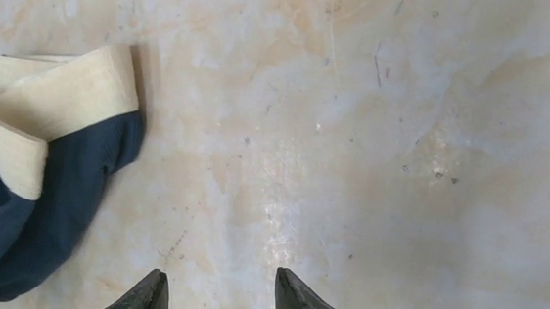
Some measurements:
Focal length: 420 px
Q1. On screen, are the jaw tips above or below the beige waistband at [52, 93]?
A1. Below.

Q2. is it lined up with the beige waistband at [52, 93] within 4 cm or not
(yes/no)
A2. No

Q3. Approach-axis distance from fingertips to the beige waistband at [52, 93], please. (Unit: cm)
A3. Approx. 12.2 cm.

